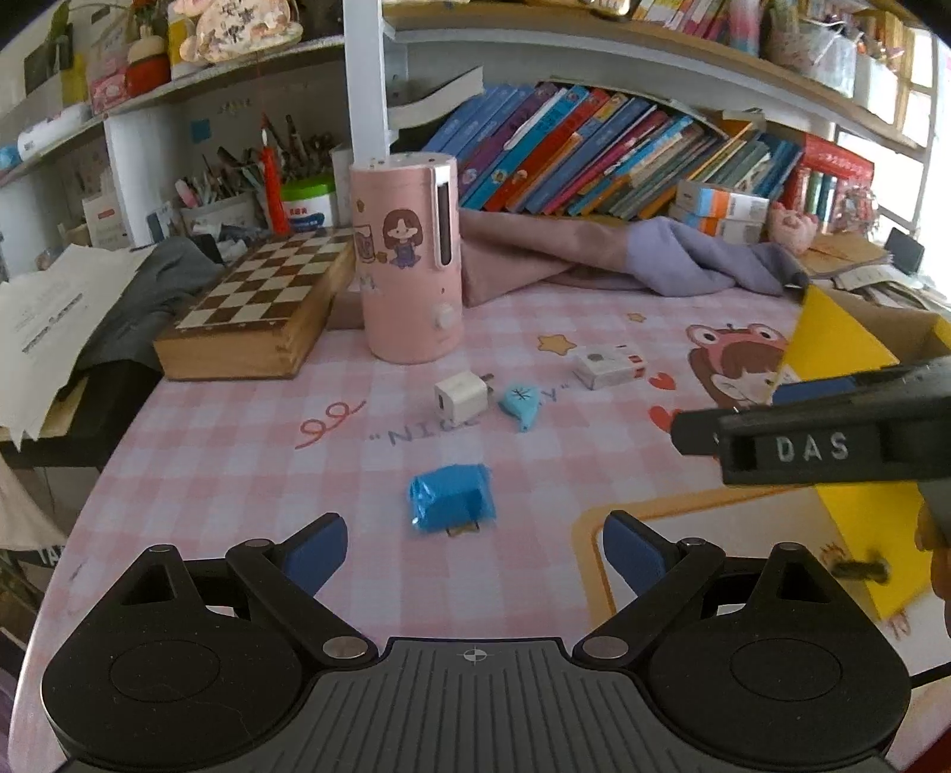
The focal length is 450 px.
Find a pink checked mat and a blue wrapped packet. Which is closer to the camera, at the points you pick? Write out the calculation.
Pink checked mat: pixel (238, 476), depth ≈ 27.5 cm
Blue wrapped packet: pixel (452, 498), depth ≈ 24.1 cm
Comparison: 24.1 < 27.5
Closer: blue wrapped packet
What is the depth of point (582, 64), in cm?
58.1
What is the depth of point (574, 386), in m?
0.35
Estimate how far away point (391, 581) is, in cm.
22.3
